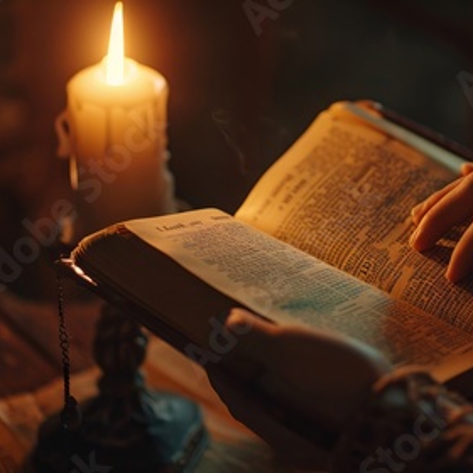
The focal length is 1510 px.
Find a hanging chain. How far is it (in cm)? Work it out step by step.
Pixel: (66, 364)
Opposite edges: (58, 272), (71, 428)
Apparent size = √((71 - 58)² + (428 - 272)²) = 157 px
True size ≈ 7.3 cm
Distance from the camera = focal length · true size / apparent size = 1510 · 7.3 / 157 = 70.2 cm
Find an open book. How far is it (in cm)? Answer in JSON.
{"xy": [338, 264], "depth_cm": 72.0}
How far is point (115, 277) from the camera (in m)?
0.66
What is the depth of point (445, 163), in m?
0.77
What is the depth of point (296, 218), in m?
0.74
